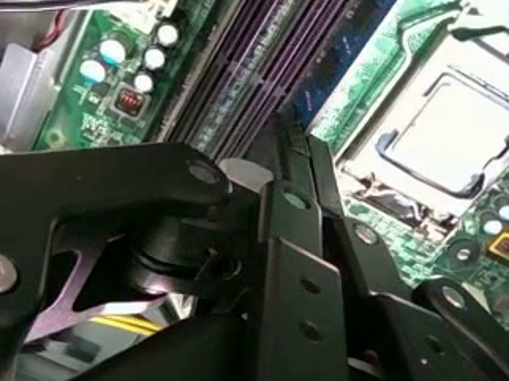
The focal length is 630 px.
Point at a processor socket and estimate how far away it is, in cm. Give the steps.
Position in the image: (463, 109)
Edge pixels: (403, 200), (503, 54)
Apparent size = √((503 − 403)² + (200 − 54)²) = 177 px
Physical size ≈ 5.7 cm
Distance from the camera = focal length × physical size / apparent size = 630 × 5.7 / 177 = 20.3 cm
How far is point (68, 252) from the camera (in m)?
0.10
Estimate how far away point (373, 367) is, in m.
0.09
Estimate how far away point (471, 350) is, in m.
0.11
